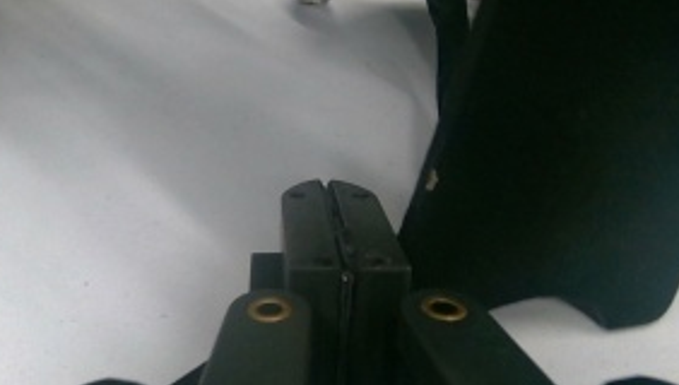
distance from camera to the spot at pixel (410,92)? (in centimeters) 15.0 centimeters
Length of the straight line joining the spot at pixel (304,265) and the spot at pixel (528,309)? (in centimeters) 6.8 centimeters
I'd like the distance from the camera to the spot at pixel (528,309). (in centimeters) 12.2 centimeters
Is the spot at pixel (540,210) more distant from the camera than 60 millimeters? yes
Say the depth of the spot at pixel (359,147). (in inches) 5.4 inches
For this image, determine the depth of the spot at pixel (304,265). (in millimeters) 74 millimeters
